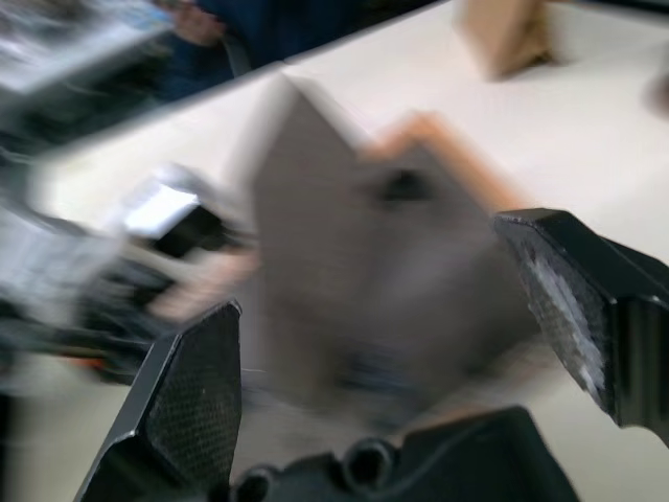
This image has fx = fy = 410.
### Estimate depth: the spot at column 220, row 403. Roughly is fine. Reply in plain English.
Estimated at 3 inches.

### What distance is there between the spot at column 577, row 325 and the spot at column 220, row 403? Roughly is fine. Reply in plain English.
About 3 inches, straight-line.

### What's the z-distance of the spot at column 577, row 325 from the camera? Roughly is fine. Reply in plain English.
It's 3 inches away.

